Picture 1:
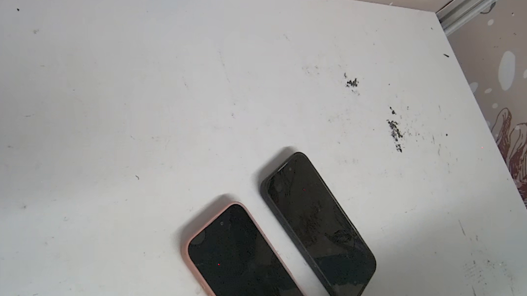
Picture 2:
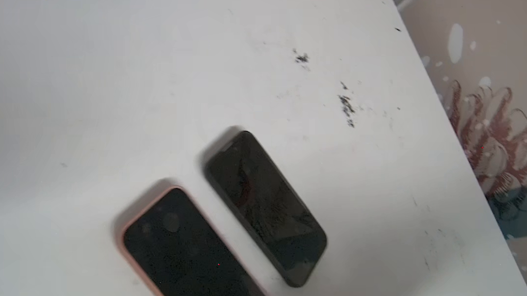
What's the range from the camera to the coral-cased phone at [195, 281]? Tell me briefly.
About 27.3 cm from the camera.
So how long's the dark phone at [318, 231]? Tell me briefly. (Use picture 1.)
I'd say 15.0 cm.
